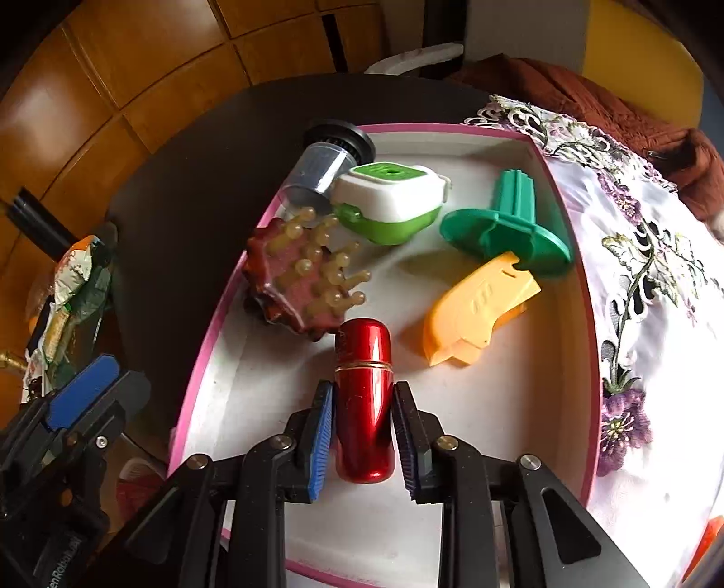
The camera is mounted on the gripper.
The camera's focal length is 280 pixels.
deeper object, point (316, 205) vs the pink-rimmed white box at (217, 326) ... Point (316, 205)
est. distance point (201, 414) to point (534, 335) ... 7.2 in
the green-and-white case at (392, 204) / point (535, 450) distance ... 5.5 in
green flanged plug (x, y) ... (507, 226)
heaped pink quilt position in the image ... Can't see any heaped pink quilt
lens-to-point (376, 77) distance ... 13.6 in
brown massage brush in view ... True
